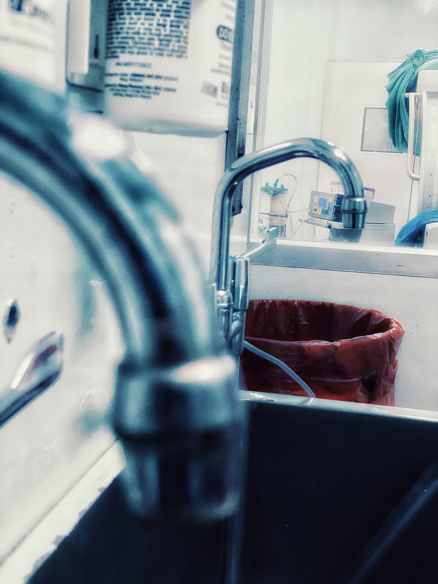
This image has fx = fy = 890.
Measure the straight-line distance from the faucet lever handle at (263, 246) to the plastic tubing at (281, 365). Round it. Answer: approximately 0.2 meters
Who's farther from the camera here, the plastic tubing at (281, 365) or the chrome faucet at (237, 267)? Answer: the plastic tubing
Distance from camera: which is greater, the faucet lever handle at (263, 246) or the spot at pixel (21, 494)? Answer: the faucet lever handle at (263, 246)
